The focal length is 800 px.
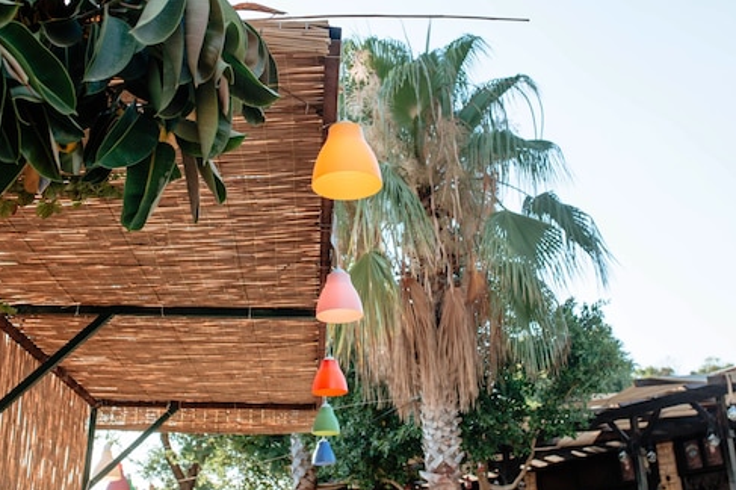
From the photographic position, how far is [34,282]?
10.8 ft

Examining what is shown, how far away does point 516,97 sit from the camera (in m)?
7.91

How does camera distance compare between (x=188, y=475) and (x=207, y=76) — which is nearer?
(x=207, y=76)

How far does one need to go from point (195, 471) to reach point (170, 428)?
895 centimetres

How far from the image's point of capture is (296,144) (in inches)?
95.8

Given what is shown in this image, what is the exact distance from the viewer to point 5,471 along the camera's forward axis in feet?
13.4

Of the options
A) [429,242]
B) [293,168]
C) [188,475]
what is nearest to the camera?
[293,168]

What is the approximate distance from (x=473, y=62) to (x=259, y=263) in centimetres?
537

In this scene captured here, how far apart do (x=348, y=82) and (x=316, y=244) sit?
5.08 metres

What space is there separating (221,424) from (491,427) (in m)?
3.88

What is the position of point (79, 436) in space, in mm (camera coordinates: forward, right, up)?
(5544, -1974, -1306)

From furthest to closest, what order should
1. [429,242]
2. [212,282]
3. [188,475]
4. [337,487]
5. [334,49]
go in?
[188,475] > [337,487] > [429,242] > [212,282] > [334,49]

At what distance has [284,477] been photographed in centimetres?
1292

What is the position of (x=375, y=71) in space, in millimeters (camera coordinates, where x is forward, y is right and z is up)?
(7746, 74, 1678)

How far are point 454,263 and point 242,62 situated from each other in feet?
21.7

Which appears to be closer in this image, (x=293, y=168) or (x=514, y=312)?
(x=293, y=168)

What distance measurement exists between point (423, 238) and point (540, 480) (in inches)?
285

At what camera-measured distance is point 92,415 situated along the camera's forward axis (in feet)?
19.1

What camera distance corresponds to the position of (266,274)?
325cm

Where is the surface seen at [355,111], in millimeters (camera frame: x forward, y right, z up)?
(7673, -116, 1283)

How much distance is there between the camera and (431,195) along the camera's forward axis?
24.2 ft

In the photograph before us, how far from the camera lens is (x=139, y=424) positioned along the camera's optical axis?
6.24 metres

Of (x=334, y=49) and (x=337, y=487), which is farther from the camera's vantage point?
(x=337, y=487)
